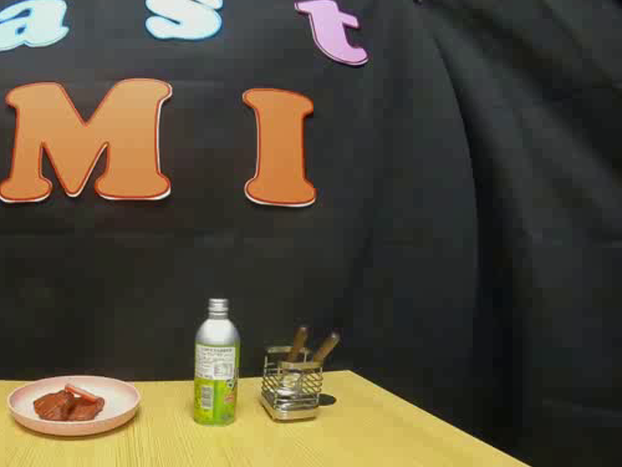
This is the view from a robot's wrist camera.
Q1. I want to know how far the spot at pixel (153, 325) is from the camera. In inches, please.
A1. 30.5 inches

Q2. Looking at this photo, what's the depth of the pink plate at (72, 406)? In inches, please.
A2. 17.8 inches

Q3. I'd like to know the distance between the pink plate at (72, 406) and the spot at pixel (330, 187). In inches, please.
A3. 28.6 inches

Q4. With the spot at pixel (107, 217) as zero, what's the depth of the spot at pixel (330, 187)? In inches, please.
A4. 6.7 inches

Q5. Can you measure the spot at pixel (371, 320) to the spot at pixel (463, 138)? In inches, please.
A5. 23.2 inches

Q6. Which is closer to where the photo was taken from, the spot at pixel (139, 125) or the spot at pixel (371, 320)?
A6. The spot at pixel (139, 125)

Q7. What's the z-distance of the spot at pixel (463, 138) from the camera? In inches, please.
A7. 39.5 inches

